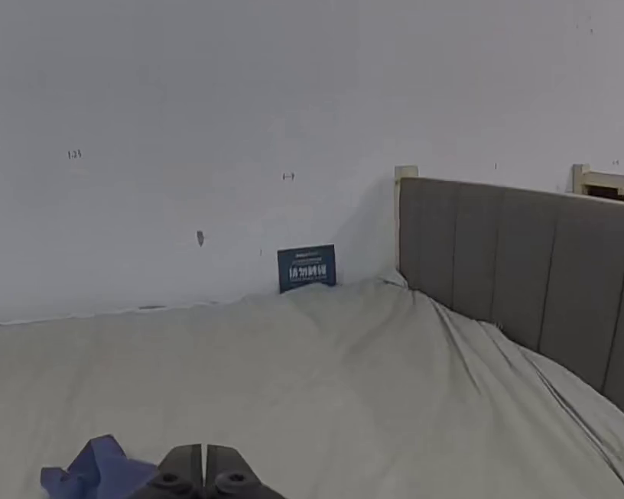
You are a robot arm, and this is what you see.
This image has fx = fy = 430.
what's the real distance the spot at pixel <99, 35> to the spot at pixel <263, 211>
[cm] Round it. Approx. 71 centimeters.
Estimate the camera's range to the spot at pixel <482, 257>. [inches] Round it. Approx. 34 inches.
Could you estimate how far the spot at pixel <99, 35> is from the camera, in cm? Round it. Approx. 104 centimeters.
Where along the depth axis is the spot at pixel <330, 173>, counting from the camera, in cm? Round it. Approx. 129 centimeters.
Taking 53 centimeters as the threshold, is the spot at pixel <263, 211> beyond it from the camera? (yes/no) Yes.
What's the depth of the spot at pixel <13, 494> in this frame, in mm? Approx. 398 millimeters.
